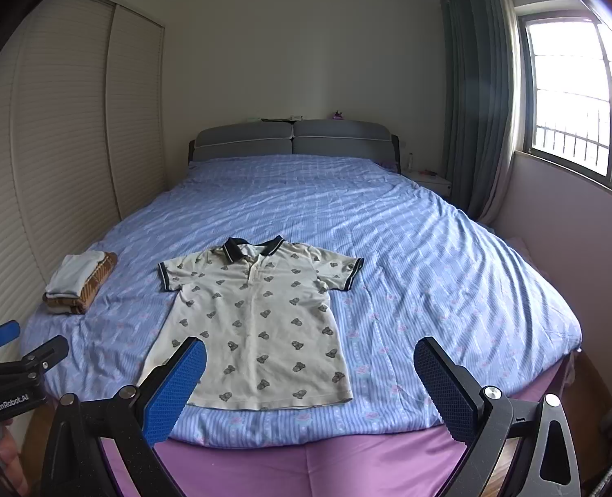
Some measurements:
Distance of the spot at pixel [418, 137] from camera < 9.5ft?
Yes
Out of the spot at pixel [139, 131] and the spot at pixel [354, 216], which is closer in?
The spot at pixel [354, 216]
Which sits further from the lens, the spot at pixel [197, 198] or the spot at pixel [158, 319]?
The spot at pixel [197, 198]
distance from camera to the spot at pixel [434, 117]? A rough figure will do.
Approx. 7ft
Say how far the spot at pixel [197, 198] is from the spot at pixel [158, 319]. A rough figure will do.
Approx. 3ft
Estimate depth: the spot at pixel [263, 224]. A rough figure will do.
Approx. 3ft
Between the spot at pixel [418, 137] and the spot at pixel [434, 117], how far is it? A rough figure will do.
Approx. 1ft
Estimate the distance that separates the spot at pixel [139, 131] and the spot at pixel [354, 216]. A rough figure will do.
Approx. 7ft
